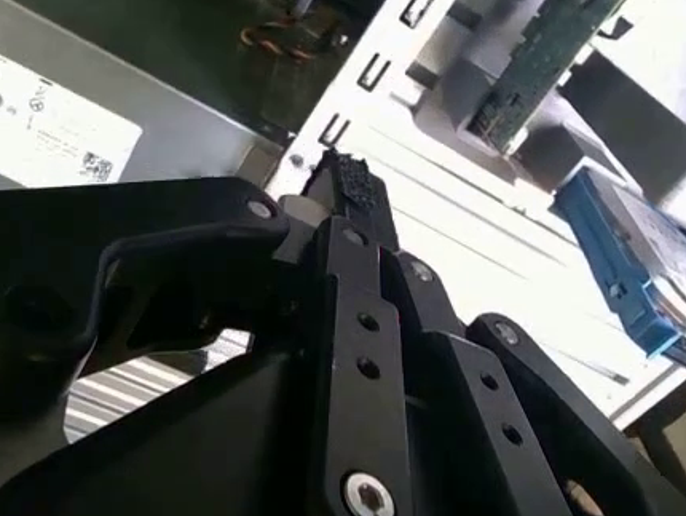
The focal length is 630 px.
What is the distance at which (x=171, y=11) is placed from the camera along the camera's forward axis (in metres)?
0.25

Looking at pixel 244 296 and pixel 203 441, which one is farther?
pixel 244 296

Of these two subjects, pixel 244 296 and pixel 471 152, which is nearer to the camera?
pixel 244 296

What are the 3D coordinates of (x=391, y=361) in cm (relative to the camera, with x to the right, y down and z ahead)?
(0.7, 1.4, 8.7)

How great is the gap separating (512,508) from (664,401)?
5.965 feet

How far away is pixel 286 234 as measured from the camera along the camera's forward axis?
0.12 m

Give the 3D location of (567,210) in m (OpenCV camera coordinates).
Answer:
(0.122, -0.026, 0.347)

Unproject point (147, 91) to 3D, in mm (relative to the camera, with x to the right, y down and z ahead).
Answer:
(-64, -54, 201)

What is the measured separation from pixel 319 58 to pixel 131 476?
0.760 feet

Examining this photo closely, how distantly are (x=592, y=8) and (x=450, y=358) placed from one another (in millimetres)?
235

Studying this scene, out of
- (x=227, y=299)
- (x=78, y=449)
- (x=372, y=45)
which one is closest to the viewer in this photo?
(x=78, y=449)

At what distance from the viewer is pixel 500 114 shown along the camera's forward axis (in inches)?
12.10

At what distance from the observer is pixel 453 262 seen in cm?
43.5

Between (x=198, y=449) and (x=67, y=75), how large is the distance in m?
0.17

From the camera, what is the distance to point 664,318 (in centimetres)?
26.2

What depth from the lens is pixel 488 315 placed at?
4.60 inches

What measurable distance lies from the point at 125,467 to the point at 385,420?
1.16 inches

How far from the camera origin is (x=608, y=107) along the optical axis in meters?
0.31

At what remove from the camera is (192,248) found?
97 mm

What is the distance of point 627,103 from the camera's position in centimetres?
30.1

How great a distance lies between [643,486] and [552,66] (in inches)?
9.03

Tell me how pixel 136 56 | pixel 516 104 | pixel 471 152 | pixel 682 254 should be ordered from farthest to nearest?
pixel 471 152 > pixel 682 254 > pixel 516 104 > pixel 136 56

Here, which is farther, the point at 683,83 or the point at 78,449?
the point at 683,83
